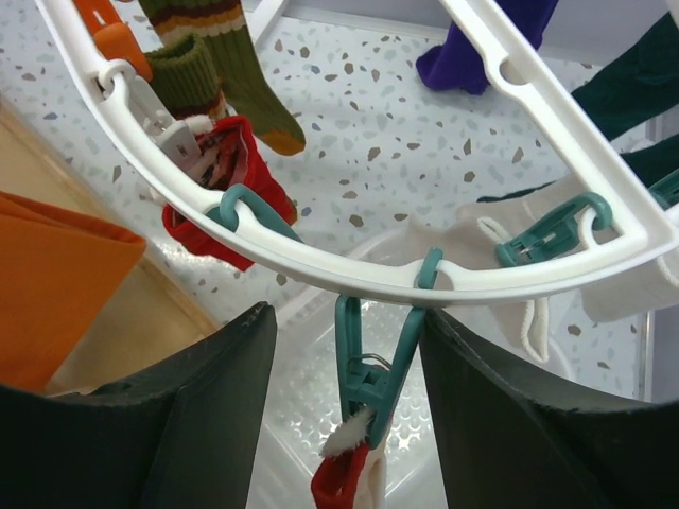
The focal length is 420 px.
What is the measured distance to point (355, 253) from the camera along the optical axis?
0.428m

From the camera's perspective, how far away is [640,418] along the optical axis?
41 mm

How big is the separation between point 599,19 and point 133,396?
2.505 feet

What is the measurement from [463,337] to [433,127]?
0.557m

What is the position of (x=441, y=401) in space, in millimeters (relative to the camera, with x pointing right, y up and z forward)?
(26, -38, 113)

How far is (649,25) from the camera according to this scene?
59.5 centimetres

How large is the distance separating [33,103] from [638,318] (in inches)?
36.28

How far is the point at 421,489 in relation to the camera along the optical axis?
496 mm

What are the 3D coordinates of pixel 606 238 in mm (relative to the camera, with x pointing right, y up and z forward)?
(71, 6, 114)

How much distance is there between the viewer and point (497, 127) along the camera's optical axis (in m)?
0.613

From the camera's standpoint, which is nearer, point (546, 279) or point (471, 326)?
point (546, 279)

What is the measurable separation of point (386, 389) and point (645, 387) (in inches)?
24.64

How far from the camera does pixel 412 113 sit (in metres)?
0.614

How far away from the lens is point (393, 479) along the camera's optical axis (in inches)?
20.53

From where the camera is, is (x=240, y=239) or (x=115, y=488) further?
(x=240, y=239)

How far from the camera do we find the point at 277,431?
1.749 feet

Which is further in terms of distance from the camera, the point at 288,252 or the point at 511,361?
the point at 288,252

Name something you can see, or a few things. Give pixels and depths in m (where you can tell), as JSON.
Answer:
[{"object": "dark green sock", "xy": [626, 80]}, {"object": "purple sock", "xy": [467, 58], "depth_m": 0.521}, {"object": "teal clip", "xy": [371, 371], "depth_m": 0.124}]
